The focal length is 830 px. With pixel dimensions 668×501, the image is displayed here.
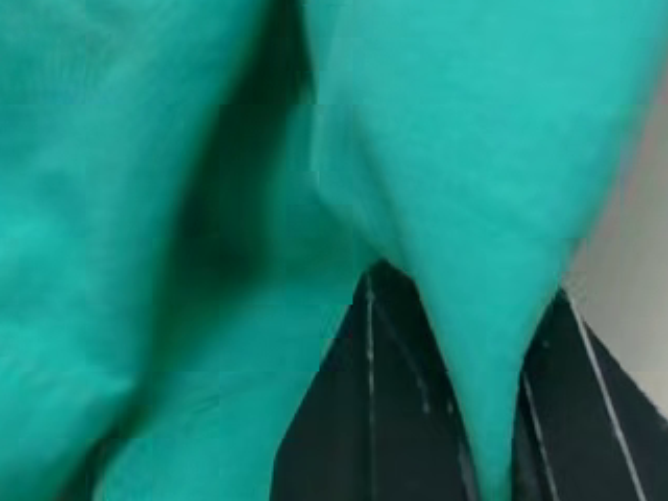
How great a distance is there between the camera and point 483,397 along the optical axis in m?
0.066

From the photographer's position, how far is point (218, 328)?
101mm

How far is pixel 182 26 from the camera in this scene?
9.6 centimetres

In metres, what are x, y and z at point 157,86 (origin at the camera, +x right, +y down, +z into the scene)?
(-0.021, -0.020, 0.097)

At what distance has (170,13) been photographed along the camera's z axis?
0.316 feet

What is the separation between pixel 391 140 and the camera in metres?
0.074

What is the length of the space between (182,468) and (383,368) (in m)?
0.038

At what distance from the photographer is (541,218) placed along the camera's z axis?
0.070 metres

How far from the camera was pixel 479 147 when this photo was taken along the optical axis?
7.2cm

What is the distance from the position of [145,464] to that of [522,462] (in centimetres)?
5.0

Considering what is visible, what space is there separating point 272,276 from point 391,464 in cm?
4.2

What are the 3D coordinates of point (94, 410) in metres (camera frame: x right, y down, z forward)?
(-0.028, 0.018, 0.097)

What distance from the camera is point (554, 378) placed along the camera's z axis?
0.066 meters

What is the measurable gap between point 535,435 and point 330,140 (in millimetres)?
36

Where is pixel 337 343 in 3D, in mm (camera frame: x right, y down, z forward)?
(0, 8, 70)

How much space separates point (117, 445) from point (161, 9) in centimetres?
5.2

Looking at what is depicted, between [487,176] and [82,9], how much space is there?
0.191 feet

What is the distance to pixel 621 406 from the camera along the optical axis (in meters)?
0.065
